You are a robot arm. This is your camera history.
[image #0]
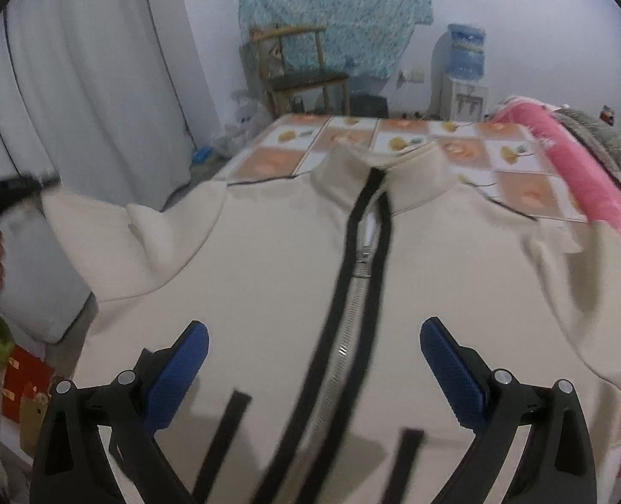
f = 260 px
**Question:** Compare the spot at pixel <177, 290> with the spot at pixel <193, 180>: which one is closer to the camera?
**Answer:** From the camera's viewpoint, the closer of the spot at pixel <177, 290> and the spot at pixel <193, 180> is the spot at pixel <177, 290>.

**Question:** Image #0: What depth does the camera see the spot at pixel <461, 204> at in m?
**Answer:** In camera coordinates, the spot at pixel <461, 204> has a depth of 0.262 m.

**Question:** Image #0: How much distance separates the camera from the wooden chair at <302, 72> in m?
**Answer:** The wooden chair at <302, 72> lies at roughly 1.346 m from the camera.

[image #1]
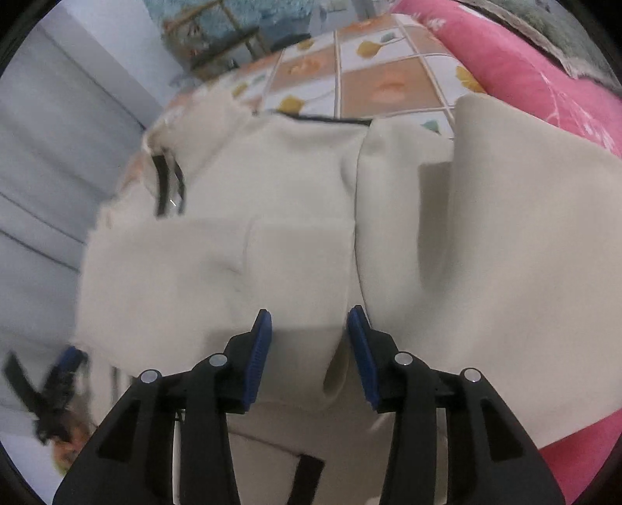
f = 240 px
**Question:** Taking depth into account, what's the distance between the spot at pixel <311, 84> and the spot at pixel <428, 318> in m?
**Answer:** A straight line from the spot at pixel <311, 84> to the spot at pixel <428, 318> would be 0.279 m long.

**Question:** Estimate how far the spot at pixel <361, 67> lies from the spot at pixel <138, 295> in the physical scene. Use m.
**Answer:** The direct distance between the spot at pixel <138, 295> and the spot at pixel <361, 67> works out to 0.339 m.

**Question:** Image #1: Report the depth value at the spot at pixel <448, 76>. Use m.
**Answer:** From where the picture was taken, the spot at pixel <448, 76> is about 0.159 m away.

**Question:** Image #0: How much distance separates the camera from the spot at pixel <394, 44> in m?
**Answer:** Along the camera's viewing axis, the spot at pixel <394, 44> is 1.304 m out.

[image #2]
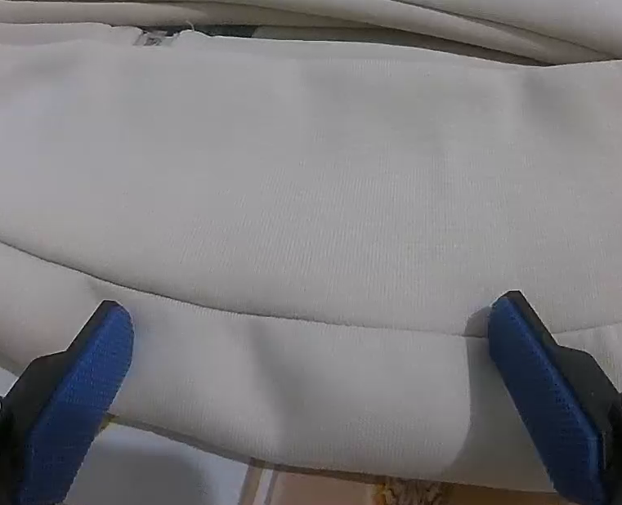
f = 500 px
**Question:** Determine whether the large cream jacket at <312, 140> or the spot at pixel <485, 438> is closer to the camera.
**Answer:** Of the large cream jacket at <312, 140> and the spot at pixel <485, 438>, nearest the camera position is the spot at pixel <485, 438>.

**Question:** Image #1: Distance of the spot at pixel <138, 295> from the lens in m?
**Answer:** Looking through the camera, the spot at pixel <138, 295> is about 0.184 m away.

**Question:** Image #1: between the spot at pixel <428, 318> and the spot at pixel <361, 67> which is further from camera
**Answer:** Of the spot at pixel <428, 318> and the spot at pixel <361, 67>, the camera is farther from the spot at pixel <361, 67>.

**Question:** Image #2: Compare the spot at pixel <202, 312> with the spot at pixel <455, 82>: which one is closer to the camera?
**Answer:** Measured from the camera, the closer of the spot at pixel <202, 312> and the spot at pixel <455, 82> is the spot at pixel <202, 312>.

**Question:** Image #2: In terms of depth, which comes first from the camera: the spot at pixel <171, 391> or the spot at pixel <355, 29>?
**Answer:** In the comparison between the spot at pixel <171, 391> and the spot at pixel <355, 29>, the closer to the camera is the spot at pixel <171, 391>.

